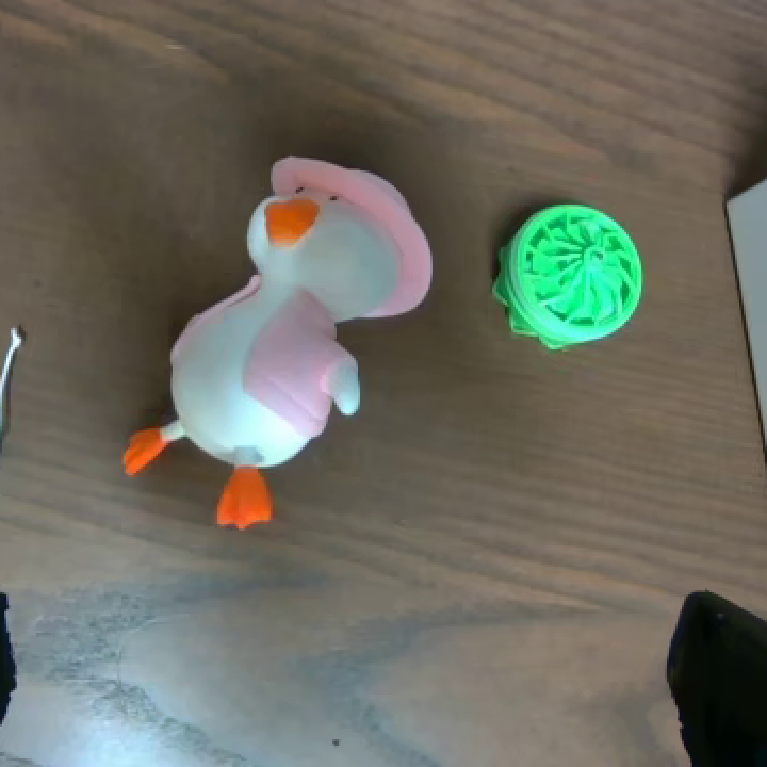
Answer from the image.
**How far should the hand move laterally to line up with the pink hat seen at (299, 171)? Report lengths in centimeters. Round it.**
left: 1

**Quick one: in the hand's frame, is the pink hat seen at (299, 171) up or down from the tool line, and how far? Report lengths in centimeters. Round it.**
up: 4

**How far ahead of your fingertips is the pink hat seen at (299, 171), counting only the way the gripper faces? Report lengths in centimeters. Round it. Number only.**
16

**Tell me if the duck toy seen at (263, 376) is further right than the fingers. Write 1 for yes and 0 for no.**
0

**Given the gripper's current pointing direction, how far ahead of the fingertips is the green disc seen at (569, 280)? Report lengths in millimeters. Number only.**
174

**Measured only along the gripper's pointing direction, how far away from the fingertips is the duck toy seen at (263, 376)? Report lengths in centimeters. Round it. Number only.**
12

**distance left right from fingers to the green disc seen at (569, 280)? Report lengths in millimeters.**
right: 88

